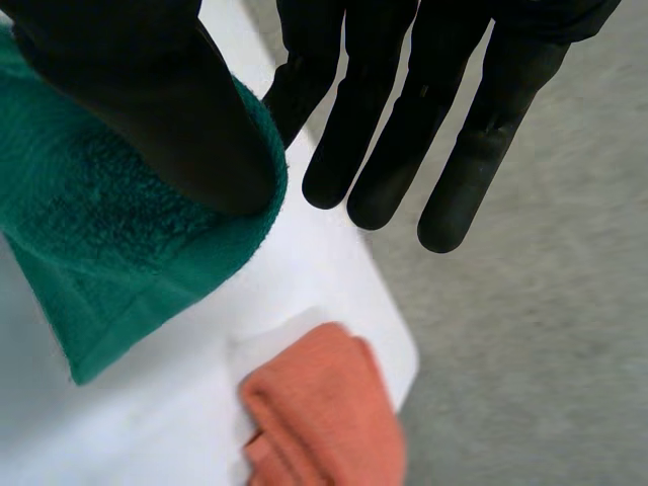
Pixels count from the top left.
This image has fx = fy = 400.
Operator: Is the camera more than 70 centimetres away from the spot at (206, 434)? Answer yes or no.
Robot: No
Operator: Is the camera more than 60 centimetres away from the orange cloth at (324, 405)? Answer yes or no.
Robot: No
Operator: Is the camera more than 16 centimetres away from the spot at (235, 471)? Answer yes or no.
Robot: Yes
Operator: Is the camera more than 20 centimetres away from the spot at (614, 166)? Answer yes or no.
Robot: Yes
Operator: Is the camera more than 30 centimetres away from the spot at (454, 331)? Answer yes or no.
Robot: Yes
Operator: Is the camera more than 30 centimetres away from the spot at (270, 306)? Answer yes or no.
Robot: Yes
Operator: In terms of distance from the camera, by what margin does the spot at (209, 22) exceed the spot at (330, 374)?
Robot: 17.5 centimetres
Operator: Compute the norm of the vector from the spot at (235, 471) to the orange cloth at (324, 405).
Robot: 9.6 centimetres
